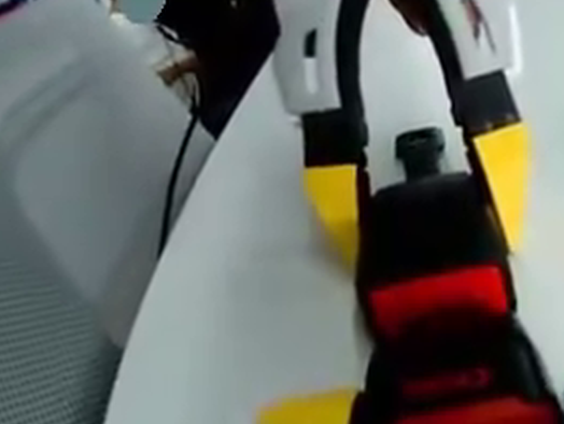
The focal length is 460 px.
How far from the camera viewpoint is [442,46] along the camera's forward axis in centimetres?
15.9

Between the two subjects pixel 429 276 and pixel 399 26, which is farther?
pixel 399 26

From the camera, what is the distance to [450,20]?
151 mm

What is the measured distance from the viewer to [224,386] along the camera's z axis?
6.67 inches

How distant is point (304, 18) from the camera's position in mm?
164

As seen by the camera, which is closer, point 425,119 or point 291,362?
point 291,362

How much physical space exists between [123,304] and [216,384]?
0.364 feet

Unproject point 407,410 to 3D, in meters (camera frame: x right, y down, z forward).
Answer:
(0.027, 0.048, 0.100)

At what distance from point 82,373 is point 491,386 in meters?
0.200

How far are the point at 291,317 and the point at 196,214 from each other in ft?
0.424

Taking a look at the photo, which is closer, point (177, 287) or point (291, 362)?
point (291, 362)

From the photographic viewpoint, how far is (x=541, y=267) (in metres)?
0.147

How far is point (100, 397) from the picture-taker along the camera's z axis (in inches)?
8.31

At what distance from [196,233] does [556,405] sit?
221 millimetres

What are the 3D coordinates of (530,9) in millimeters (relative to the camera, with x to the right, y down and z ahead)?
(269, -237, 426)

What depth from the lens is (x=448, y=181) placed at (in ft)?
0.567

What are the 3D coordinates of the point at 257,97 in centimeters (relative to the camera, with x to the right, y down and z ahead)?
(-2.9, -11.2, 45.1)

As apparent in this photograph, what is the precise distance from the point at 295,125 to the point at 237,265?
0.155m

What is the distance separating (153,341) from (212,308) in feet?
0.114

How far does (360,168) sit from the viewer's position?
0.578 feet

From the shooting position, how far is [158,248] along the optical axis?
0.301 metres

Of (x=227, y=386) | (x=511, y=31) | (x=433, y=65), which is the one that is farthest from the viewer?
(x=433, y=65)

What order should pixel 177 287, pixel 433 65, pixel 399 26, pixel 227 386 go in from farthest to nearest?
1. pixel 399 26
2. pixel 433 65
3. pixel 177 287
4. pixel 227 386
